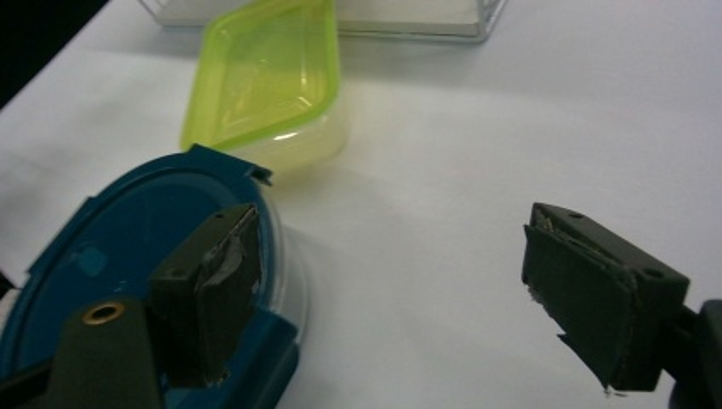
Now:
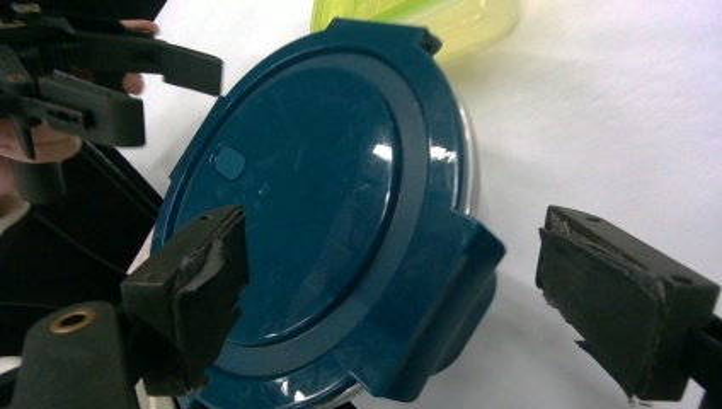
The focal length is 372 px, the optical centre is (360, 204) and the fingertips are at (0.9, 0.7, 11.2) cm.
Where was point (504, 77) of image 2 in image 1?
[334, 186]
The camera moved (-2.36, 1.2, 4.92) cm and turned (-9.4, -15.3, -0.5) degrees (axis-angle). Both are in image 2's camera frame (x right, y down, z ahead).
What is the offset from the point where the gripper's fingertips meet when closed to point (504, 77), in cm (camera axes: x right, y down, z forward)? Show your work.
Same point in image 1: (334, 186)
Lens distortion: small
Without the rotation = (334, 186) rotated by (9.4, 15.3, 0.5) degrees = (436, 123)
Shift in x = 436 − 504 = -68 px
Pixels from centre = 436 − 360 = 76 px
Depth = (focal length × move right − pixels from centre × move ahead) / shift = (372 × (-2.36) − 76 × 4.92) / (-68) = (-877.92 − 373.92) / (-68) = -1251.84 / (-68) = 18.4 cm
Right of the camera = (x − centre x) × depth / focal length = (504 − 360) × 18.4 / 372 = 7.1 cm
Down from the camera = (y − centre y) × depth / focal length = (77 − 204) × 18.4 / 372 = -6.3 cm
Offset = (right, down, depth) − fingertips = (7.1, -6.3, 18.4) − (0.9, 0.7, 11.2) = (6.2, -7.0, 7.2) cm
Between the fingers? no
